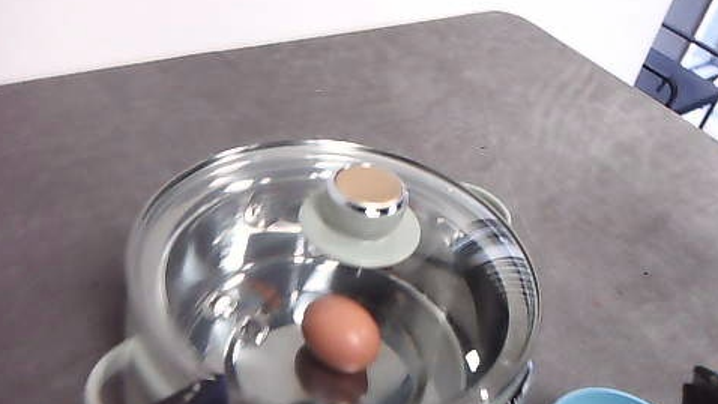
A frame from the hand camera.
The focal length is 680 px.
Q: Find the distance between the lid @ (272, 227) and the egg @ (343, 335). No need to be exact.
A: 9 centimetres
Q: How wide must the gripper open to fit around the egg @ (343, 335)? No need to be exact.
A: 6 centimetres
